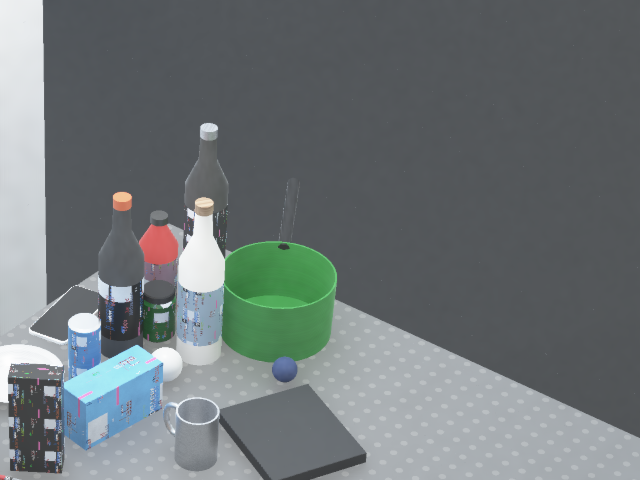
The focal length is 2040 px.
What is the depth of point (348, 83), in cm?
585.2
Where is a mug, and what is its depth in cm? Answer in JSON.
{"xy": [194, 432], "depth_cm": 315.0}
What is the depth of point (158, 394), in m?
3.293
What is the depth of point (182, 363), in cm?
336.9
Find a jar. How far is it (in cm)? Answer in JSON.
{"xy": [159, 311], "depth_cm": 342.2}
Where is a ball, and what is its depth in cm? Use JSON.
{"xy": [284, 369], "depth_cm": 336.9}
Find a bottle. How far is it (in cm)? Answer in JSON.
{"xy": [121, 283], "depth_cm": 333.1}
